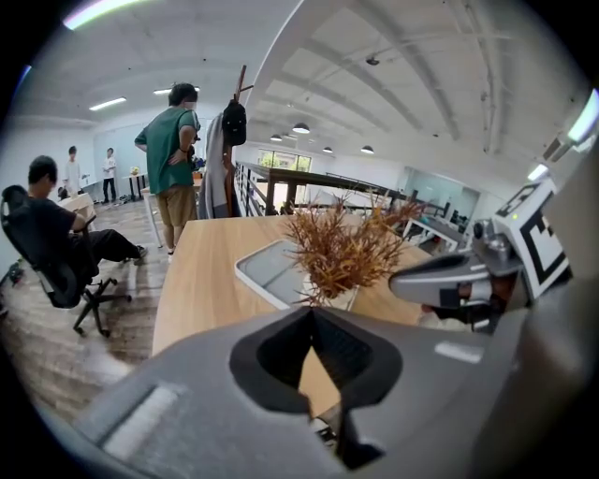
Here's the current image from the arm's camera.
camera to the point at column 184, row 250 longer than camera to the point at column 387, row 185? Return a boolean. false
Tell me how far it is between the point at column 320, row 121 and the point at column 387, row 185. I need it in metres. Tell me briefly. Approximately 4.1 m.
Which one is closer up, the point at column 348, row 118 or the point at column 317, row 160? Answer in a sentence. It's the point at column 348, row 118.
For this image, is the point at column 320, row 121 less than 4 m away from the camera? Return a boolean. false
